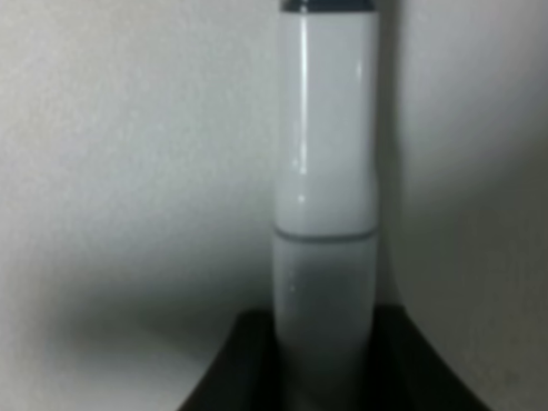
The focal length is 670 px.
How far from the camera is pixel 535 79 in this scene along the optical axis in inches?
4.20

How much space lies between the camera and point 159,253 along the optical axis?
0.119 meters

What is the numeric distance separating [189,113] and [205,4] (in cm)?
1.7

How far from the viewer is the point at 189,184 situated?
0.114 metres

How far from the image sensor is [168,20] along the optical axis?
0.104 m

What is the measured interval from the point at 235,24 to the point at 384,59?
0.078ft

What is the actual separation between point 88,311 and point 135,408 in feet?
0.072

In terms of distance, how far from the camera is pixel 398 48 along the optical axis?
10.5cm

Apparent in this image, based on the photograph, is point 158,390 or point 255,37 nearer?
point 255,37

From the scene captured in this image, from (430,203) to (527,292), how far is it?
0.025m

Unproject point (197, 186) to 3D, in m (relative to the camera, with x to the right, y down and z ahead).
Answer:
(-0.013, -0.003, 0.114)

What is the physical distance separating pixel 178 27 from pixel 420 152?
0.044 meters

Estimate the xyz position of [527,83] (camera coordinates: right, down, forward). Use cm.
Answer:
(4.0, -1.9, 10.7)

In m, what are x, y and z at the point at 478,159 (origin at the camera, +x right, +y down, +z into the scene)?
(0.034, -0.008, 0.112)

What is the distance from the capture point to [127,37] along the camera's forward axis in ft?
0.344

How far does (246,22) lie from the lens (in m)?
0.103

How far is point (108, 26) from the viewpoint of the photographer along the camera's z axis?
10.4cm

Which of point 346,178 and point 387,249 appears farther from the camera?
point 387,249

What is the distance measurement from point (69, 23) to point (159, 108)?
18mm

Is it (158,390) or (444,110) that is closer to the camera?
(444,110)

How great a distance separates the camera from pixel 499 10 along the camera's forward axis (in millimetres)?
103
